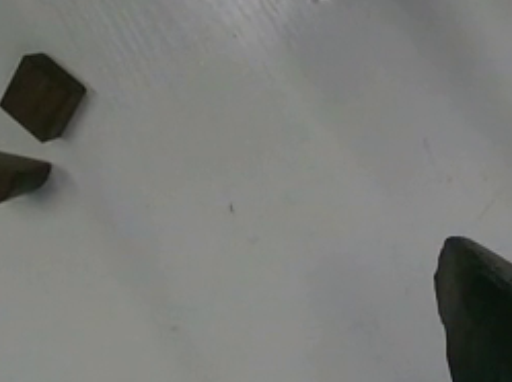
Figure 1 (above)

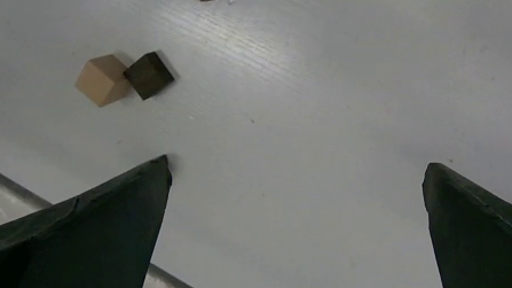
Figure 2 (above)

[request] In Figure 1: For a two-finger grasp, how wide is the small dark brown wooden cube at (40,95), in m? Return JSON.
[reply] {"answer_m": 0.033}
